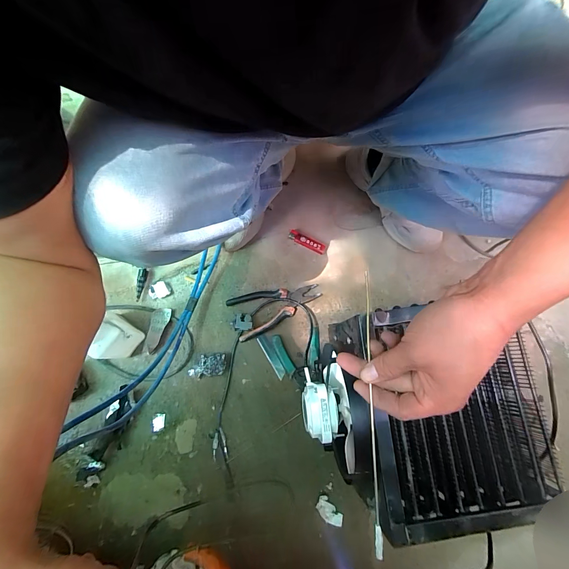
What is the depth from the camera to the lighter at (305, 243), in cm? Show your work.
Edges: (289, 232), (326, 251)
Real size across the view: about 9.3 cm
Size in the image = sqrt((326 - 289)^2 + (251 - 232)^2) = 42 px
Focal length: about 300 px
Distance from the camera = focal length * real size / size in the image = 300 * 9.3 / 42 = 66.4 cm
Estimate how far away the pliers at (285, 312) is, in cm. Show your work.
Edges: (226, 304), (321, 294)
Real size across the view: about 20.3 cm
Size in the image = sqrt((321 - 226)^2 + (304 - 294)^2) = 96 px
Distance from the camera = focal length * real size / size in the image = 300 * 20.3 / 96 = 63.4 cm
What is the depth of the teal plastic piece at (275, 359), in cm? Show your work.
Edges: (264, 334), (290, 378)
Real size across the view: about 10.5 cm
Size in the image = sqrt((290 - 264)^2 + (378 - 334)^2) = 51 px
Distance from the camera = focal length * real size / size in the image = 300 * 10.5 / 51 = 61.8 cm
